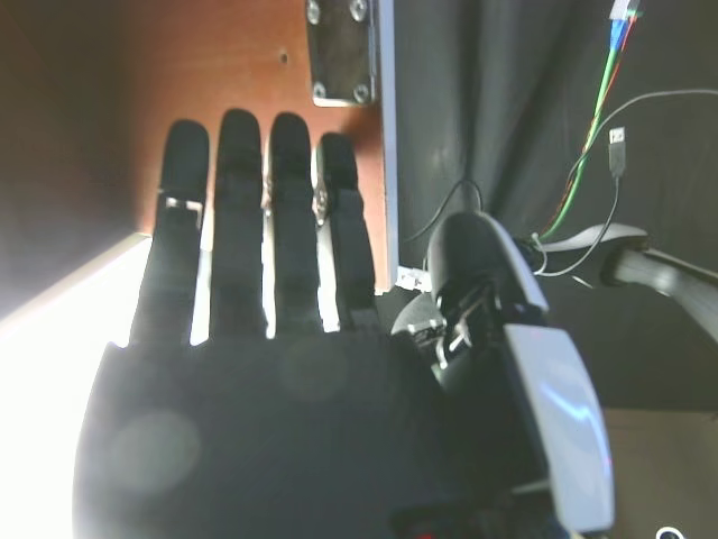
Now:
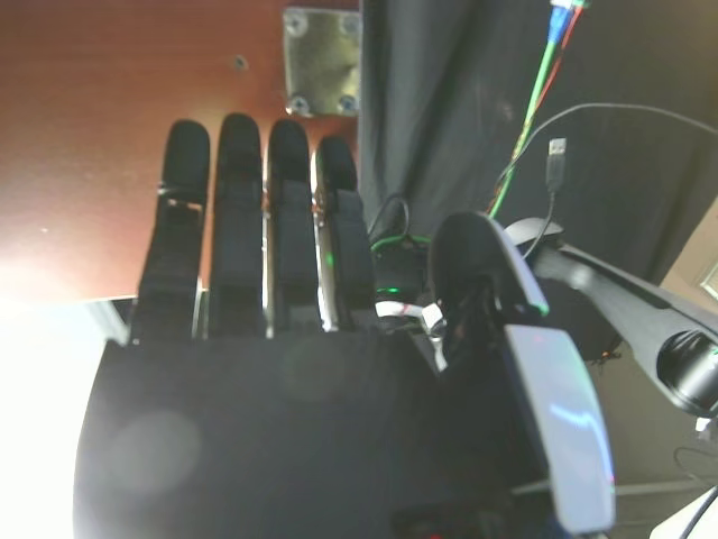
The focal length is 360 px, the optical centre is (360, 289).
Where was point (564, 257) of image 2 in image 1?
[649, 260]
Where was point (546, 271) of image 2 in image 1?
[630, 274]
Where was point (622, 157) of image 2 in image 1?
out of view
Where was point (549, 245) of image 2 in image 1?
[631, 248]
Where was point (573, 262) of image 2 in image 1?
[658, 264]
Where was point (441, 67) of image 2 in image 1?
[526, 96]
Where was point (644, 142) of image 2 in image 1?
out of view
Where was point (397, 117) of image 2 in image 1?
[484, 141]
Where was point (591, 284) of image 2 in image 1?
[678, 286]
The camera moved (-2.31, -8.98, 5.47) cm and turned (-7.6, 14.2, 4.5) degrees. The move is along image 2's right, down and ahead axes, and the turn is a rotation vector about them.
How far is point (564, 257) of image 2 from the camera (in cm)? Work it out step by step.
Same point in image 1: (649, 260)
Lens distortion: too large to triangulate
Depth by eye ~ 49.4 cm
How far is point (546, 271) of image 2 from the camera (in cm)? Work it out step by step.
Same point in image 1: (630, 274)
Lens distortion: too large to triangulate
Depth by eye ~ 50.8 cm
